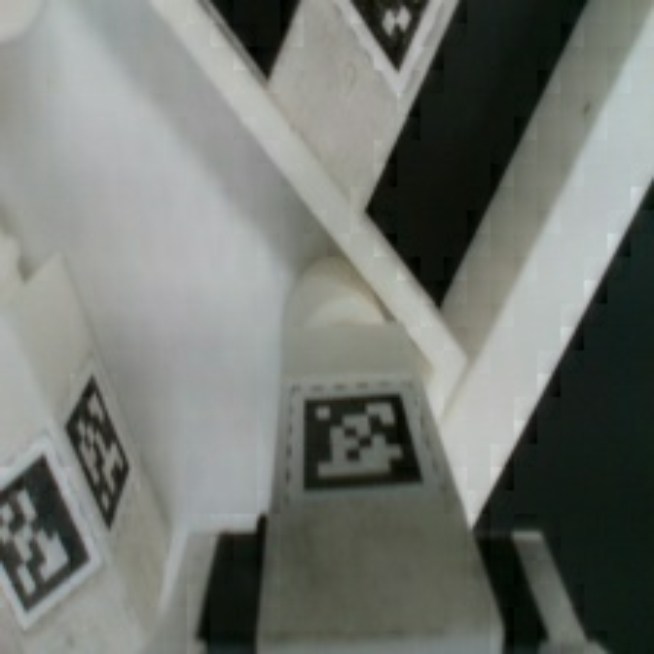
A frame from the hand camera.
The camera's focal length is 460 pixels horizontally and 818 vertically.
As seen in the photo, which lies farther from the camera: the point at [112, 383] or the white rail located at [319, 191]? the point at [112, 383]
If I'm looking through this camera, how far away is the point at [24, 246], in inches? 5.4 in
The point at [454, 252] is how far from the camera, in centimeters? 15.4 cm
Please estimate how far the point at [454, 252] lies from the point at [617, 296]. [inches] 2.5 in
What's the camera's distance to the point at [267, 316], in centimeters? 14.9 cm
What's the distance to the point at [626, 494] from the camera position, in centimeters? 18.2 cm
